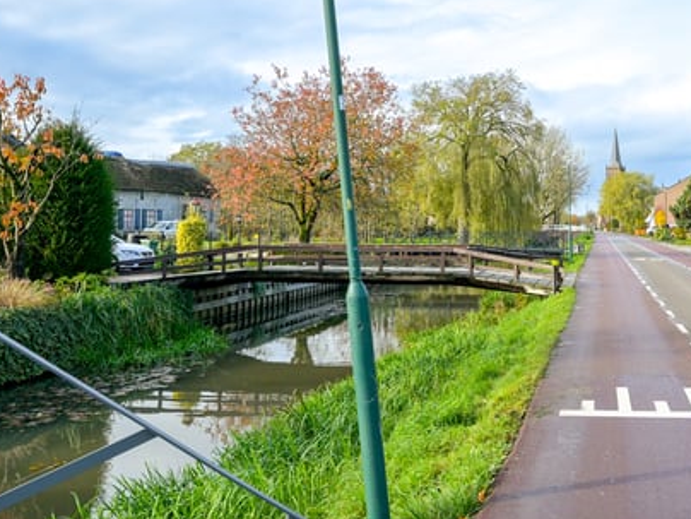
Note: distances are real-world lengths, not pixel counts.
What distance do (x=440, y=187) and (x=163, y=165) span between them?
3447 cm

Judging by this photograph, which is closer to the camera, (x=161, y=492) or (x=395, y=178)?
(x=161, y=492)

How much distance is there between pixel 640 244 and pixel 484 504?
7352 cm

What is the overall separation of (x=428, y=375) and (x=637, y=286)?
14.9 meters

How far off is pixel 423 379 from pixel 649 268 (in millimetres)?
26488

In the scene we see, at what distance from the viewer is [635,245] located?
68.5 meters

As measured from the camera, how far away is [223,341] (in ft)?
75.3

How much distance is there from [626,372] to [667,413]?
2641 millimetres

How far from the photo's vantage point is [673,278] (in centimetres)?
2952

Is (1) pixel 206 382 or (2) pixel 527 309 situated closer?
(1) pixel 206 382

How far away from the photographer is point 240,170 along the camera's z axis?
117 ft

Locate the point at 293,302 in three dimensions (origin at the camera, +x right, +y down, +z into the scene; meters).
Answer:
(-2.25, 1.86, 35.61)

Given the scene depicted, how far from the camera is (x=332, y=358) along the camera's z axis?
2135 cm

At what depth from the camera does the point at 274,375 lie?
18760mm

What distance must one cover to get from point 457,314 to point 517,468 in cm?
2504

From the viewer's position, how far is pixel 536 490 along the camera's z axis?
18.8 feet

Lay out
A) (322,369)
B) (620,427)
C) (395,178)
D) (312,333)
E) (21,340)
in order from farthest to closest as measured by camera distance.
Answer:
1. (395,178)
2. (312,333)
3. (322,369)
4. (21,340)
5. (620,427)

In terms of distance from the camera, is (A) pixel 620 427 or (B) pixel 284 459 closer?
(A) pixel 620 427

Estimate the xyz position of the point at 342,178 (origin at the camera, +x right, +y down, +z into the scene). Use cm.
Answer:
(-1, -46, 473)

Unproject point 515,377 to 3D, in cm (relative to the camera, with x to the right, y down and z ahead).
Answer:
(226, 157, 1077)

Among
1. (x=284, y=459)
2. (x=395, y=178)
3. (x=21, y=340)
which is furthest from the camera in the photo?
(x=395, y=178)

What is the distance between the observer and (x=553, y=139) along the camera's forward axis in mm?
69299

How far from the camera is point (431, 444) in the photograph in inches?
301
